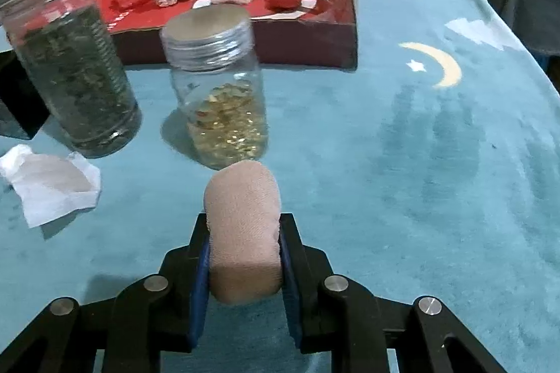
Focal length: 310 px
Given the location of the crumpled white tissue located at x=48, y=188, what camera-frame translation (left/right, up/down, forward/back) would bring the beige soft roll located at x=242, y=226 to it? Use cm. left by 10.8 centimeters; up by 0.4 centimeters; forward by 4.5 centimeters
if the fingers only open to 4.1 centimeters, is the beige soft roll too wide for them? Reply YES or NO. NO
